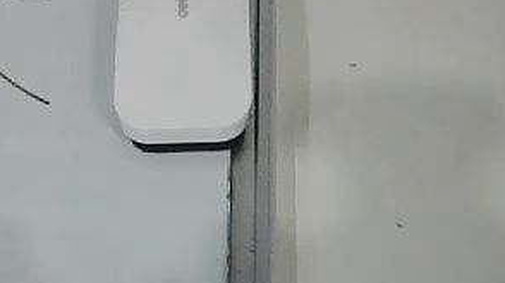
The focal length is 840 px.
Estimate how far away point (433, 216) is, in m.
0.378
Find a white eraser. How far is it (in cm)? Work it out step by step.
Position in the image: (182, 30)
Endpoints: (117, 35), (249, 35)
Apparent span = 249 - 117 = 132 px
Actual span ≈ 6.3 cm
Distance from the camera = focal length · actual span / apparent span = 840 · 6.3 / 132 = 40.1 cm
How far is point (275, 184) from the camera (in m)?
0.390
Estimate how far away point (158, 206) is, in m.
0.380
